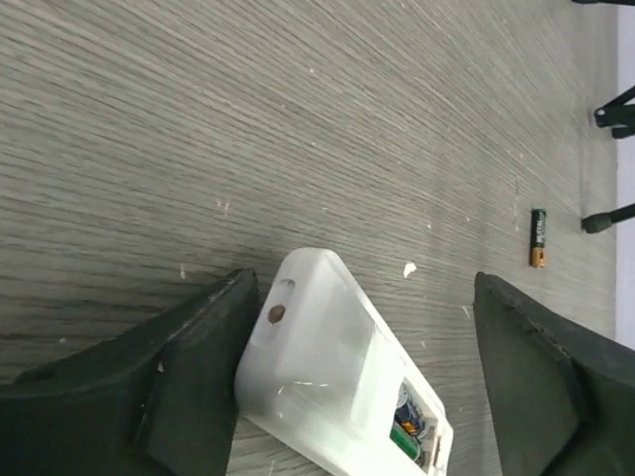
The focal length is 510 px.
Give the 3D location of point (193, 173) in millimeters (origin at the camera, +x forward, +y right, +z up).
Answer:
(144, -33, 18)

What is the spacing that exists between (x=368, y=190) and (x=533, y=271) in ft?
0.698

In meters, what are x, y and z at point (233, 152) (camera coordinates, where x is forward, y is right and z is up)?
(0.154, -0.024, 0.025)

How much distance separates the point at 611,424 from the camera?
0.223 feet

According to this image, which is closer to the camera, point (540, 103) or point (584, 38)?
point (540, 103)

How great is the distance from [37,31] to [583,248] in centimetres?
49.4

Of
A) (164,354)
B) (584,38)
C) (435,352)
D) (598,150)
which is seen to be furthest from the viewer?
(598,150)

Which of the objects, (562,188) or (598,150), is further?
(598,150)

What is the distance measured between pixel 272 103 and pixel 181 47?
1.35 inches

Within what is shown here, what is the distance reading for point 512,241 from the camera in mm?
328

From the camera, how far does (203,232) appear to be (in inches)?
5.74

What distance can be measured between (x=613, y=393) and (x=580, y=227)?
1.509ft

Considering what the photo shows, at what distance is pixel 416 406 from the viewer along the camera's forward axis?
0.628 ft

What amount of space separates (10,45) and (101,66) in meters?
0.019

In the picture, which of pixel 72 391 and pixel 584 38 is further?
pixel 584 38

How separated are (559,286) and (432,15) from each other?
0.888 feet

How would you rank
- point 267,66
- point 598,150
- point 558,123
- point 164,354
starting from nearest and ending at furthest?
1. point 164,354
2. point 267,66
3. point 558,123
4. point 598,150

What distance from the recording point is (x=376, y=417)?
159 mm

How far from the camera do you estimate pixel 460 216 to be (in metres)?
0.268

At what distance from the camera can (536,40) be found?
378 mm

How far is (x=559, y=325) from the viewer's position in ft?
0.325

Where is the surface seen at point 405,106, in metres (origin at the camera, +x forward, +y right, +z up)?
(0.228, 0.040, 0.060)

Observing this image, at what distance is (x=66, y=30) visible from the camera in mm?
119
